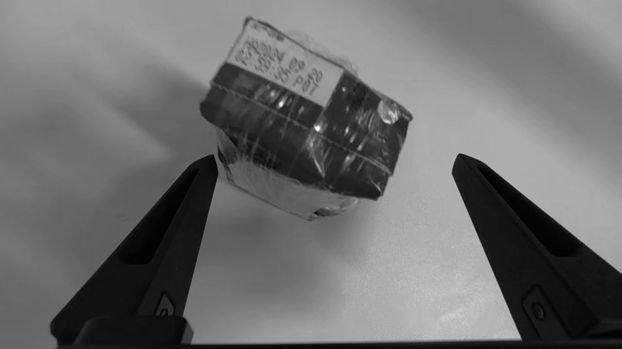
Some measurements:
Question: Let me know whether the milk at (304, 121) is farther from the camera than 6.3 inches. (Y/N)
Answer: N

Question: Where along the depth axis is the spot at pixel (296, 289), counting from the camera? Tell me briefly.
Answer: 5.9 inches, roughly.

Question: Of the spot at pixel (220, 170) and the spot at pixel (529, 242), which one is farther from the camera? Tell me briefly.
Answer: I think the spot at pixel (220, 170).

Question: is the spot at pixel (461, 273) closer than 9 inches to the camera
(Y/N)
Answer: Y

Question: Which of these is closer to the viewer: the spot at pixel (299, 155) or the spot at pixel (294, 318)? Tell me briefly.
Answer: Pretty sure it's the spot at pixel (299, 155).

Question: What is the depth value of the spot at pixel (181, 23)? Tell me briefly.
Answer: The camera is 6.4 inches from the spot at pixel (181, 23).

